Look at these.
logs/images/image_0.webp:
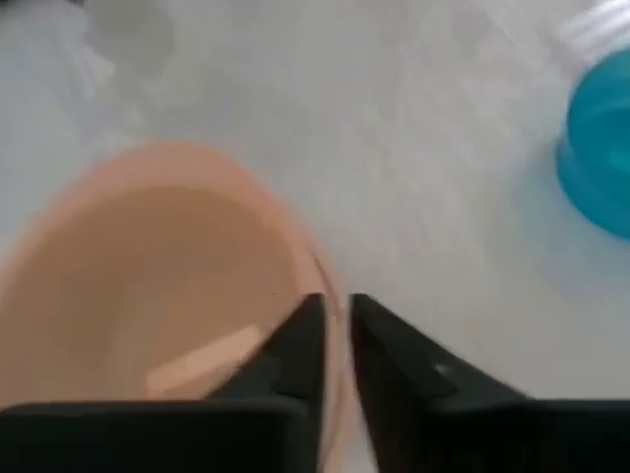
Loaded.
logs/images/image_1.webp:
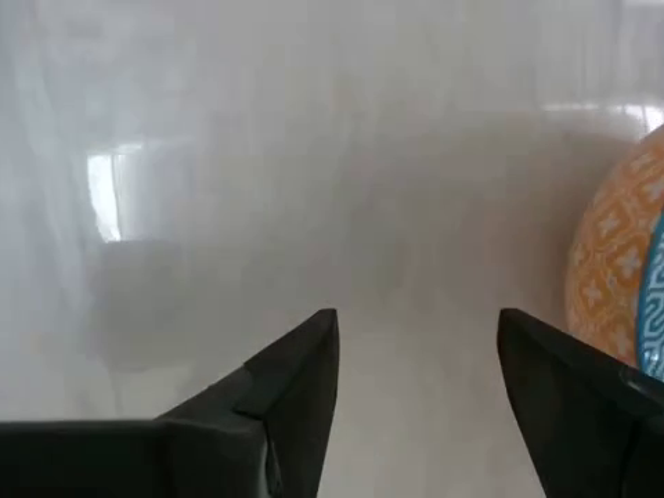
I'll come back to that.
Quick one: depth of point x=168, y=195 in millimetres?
121 mm

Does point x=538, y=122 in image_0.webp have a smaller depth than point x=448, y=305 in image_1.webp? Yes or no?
no

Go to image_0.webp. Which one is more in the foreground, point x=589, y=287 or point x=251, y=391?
point x=251, y=391

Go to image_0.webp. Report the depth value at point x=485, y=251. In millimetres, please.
252 mm

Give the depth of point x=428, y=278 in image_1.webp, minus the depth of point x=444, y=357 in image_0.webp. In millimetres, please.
66 mm

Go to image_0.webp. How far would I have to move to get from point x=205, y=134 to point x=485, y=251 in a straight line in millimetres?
206 mm

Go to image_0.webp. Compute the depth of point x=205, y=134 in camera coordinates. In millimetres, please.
310 mm

